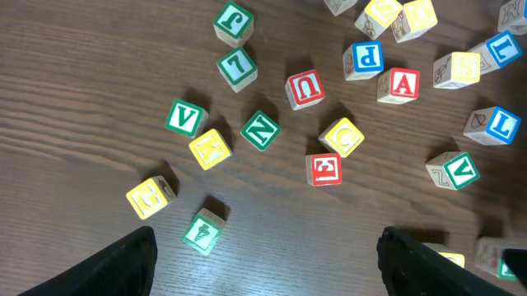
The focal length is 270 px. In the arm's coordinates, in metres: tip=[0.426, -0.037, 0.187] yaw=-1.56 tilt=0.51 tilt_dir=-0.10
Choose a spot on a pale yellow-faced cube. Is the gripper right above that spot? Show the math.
Pale yellow-faced cube: pixel (209, 148)
Where the gripper would land: (253, 189)
Error right in the picture ≈ -0.043 m
Error up in the picture ≈ 0.041 m
Picture right, in the arm's axes = (cos(yaw), sin(yaw)) = (cos(-1.56), sin(-1.56)) = (0.011, -1.000)
Picture up, in the arm's axes = (-sin(yaw), cos(yaw)) = (1.000, 0.011)
Move = error right · picture right + error up · picture up = -0.043 · (0.011, -1.000) + 0.041 · (1.000, 0.011) = (0.041, 0.043) m
New position = tip + move = (0.426, -0.037) + (0.041, 0.043) = (0.467, 0.006) m
Length of the move = √(0.041² + 0.043²) = 0.059 m
Lined up (within 0.02 m)? 0.059 ≥ 0.02, so no
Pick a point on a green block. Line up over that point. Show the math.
Green block: pixel (260, 131)
Where the gripper would land: (253, 189)
Error right in the picture ≈ 0.006 m
Error up in the picture ≈ 0.059 m
Picture right, in the arm's axes = (cos(yaw), sin(yaw)) = (cos(-1.56), sin(-1.56)) = (0.011, -1.000)
Picture up, in the arm's axes = (-sin(yaw), cos(yaw)) = (1.000, 0.011)
Move = error right · picture right + error up · picture up = 0.006 · (0.011, -1.000) + 0.059 · (1.000, 0.011) = (0.059, -0.005) m
New position = tip + move = (0.426, -0.037) + (0.059, -0.005) = (0.485, -0.042) m
Length of the move = √(0.059² + (-0.005)²) = 0.059 m
Lined up already (within 0.02 m)? 0.059 ≥ 0.02, so no
